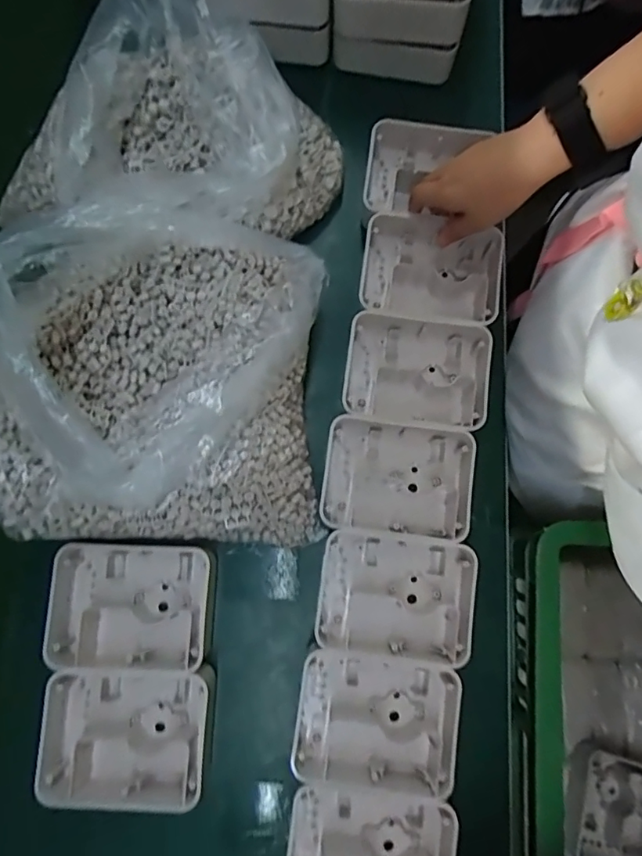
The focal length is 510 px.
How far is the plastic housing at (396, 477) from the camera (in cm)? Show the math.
Endpoints: (325, 469), (472, 485)
Real size ≈ 13.4 cm
Size in the image = √((472 − 325)² + (485 − 469)²) = 148 px
Distance = focal length × real size / size in the image = 510 × 13.4 / 148 = 46.2 cm
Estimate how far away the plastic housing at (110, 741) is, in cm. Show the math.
Endpoints: (38, 743), (204, 743)
Real size ≈ 13.8 cm
Size in the image = 204 − 38 = 166 px
Distance = focal length × real size / size in the image = 510 × 13.8 / 166 = 42.4 cm
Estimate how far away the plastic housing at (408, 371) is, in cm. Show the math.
Endpoints: (347, 362), (489, 380)
Real size ≈ 13.3 cm
Size in the image = √((489 − 347)² + (380 − 362)²) = 143 px
Distance = focal length × real size / size in the image = 510 × 13.3 / 143 = 47.4 cm
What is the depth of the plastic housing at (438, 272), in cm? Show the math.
Endpoints: (362, 269), (502, 269)
Real size ≈ 13.5 cm
Size in the image = 502 − 362 = 140 px
Distance = focal length × real size / size in the image = 510 × 13.5 / 140 = 49.2 cm
